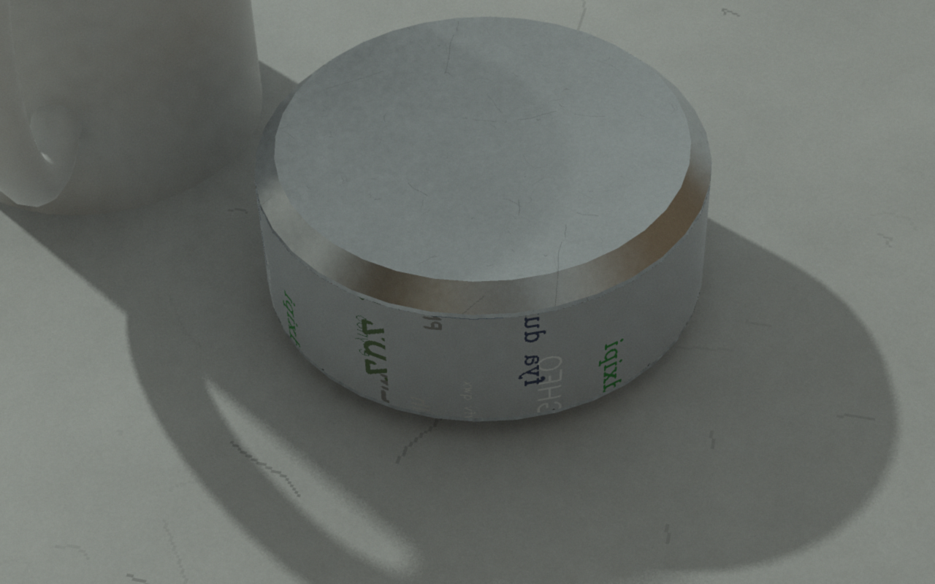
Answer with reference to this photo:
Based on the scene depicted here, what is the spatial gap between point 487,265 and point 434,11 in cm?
13.0

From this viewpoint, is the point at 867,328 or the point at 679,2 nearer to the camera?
the point at 867,328

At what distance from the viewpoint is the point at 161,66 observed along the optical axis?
368mm

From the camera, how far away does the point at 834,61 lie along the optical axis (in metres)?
0.418

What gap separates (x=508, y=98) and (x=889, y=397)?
90 mm

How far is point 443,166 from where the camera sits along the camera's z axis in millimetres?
340

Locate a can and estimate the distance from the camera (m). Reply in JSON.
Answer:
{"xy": [483, 217], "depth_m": 0.330}

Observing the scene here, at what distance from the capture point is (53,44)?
0.356 m

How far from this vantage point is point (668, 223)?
33.0 cm

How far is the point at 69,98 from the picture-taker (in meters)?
0.365

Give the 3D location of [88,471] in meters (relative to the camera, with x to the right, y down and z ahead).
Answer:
(-0.068, 0.032, 0.335)

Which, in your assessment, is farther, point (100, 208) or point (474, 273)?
point (100, 208)

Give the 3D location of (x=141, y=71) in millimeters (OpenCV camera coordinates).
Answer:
(-64, -43, 366)

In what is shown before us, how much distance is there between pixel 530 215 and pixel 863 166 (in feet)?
0.313

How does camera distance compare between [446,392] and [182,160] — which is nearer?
[446,392]

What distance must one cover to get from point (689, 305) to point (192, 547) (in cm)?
10.2

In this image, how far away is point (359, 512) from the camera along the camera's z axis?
327 mm

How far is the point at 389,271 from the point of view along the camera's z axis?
1.052 ft
